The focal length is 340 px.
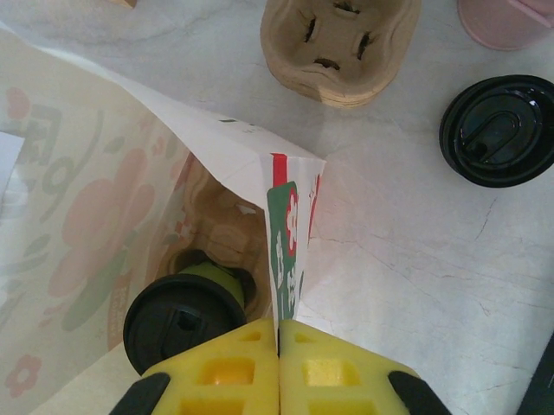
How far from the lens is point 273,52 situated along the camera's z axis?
251 millimetres

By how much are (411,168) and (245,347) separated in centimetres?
29.6

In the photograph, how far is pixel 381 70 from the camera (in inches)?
9.56

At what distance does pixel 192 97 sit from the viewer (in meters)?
0.34

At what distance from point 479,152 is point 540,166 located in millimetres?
45

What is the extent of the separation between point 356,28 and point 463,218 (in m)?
0.20

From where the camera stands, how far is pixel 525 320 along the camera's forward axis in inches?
12.88

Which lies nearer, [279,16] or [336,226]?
[279,16]

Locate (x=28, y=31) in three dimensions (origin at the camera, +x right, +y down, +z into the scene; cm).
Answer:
(-25.8, -18.8, 35.7)

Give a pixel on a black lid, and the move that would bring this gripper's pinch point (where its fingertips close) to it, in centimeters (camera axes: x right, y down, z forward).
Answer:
(184, 318), offset (-5.9, 3.7, 12.8)

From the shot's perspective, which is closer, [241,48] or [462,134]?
[462,134]

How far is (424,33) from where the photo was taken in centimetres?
31.3

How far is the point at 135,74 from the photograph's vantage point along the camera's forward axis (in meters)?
0.35

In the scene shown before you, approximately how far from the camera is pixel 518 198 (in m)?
0.32

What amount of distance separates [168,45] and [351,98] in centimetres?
20.5

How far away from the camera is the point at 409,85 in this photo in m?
0.32

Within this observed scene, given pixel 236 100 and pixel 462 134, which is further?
pixel 236 100

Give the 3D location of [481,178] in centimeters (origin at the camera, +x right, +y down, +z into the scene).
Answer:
(17.8, -2.6, 28.8)
